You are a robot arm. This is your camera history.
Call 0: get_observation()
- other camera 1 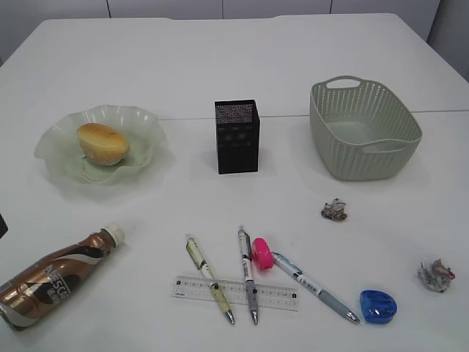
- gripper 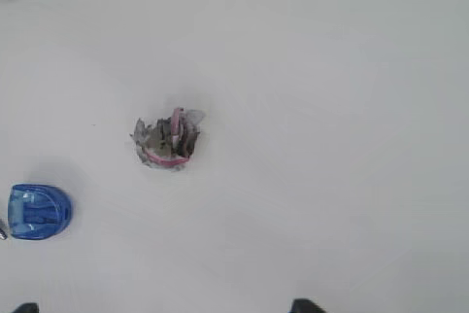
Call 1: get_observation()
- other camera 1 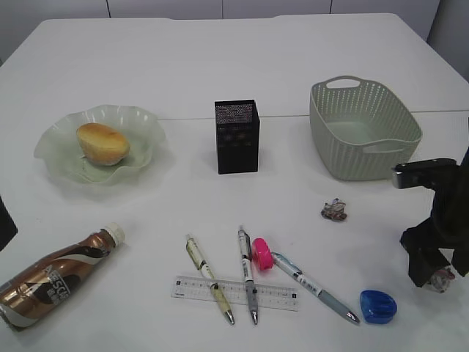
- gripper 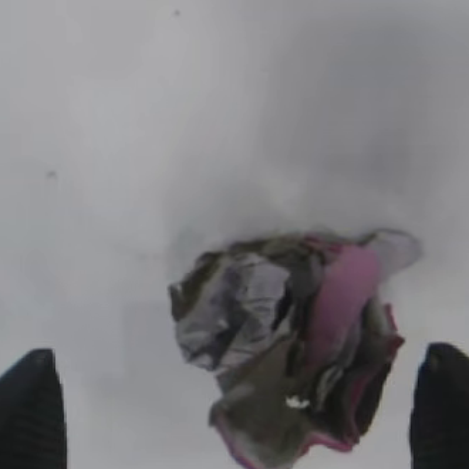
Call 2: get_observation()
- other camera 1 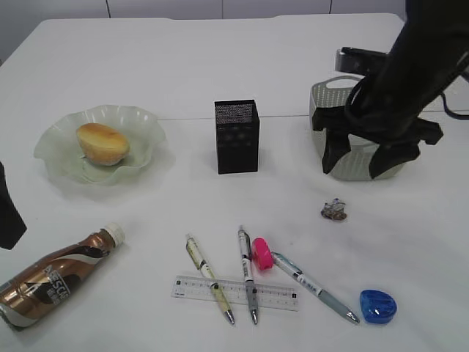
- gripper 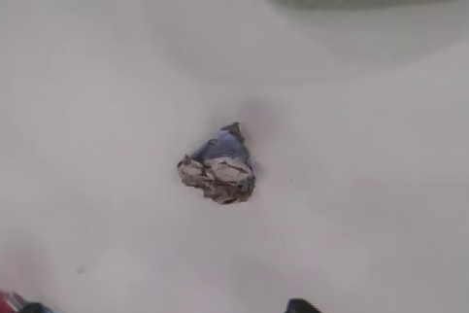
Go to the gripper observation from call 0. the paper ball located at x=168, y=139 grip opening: 3.9 centimeters
